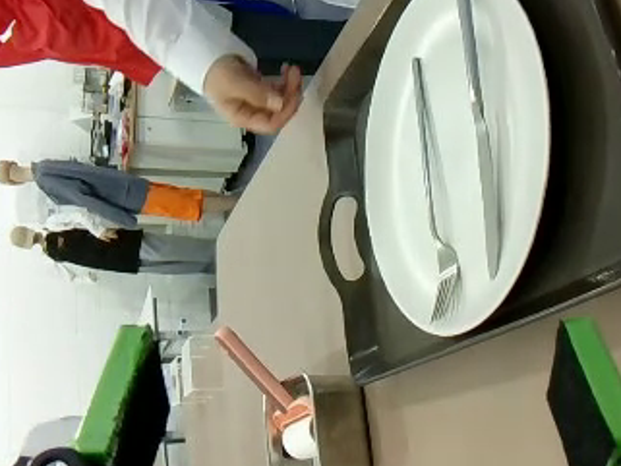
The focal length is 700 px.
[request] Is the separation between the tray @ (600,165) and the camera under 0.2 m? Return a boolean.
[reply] false
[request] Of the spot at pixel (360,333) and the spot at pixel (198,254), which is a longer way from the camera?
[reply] Probably the spot at pixel (198,254).
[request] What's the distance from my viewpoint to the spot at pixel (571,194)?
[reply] I'd estimate 0.38 m.
